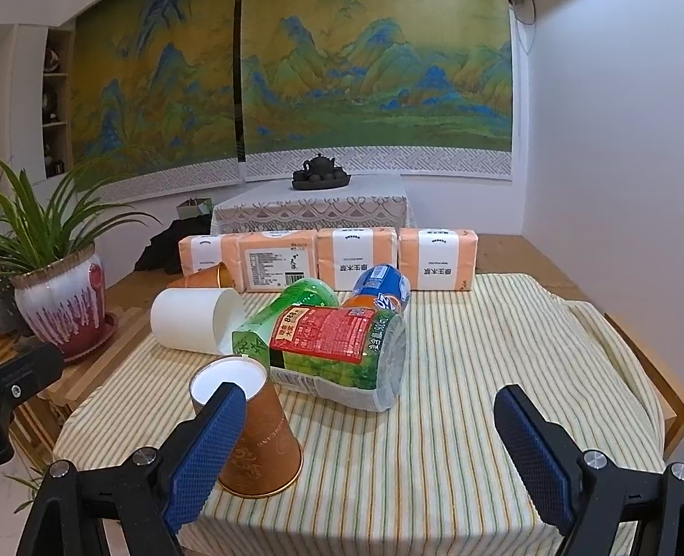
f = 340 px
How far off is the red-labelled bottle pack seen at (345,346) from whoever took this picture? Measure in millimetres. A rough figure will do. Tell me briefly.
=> I'd estimate 246 mm.
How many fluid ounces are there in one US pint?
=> 16 US fluid ounces
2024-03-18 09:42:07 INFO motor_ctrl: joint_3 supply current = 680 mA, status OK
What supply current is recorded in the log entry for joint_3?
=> 680 mA
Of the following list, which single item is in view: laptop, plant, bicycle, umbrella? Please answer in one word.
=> Plant
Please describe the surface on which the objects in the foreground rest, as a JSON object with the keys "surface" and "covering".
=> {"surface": "table", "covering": "striped tablecloth"}
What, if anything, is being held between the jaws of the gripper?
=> Nothing
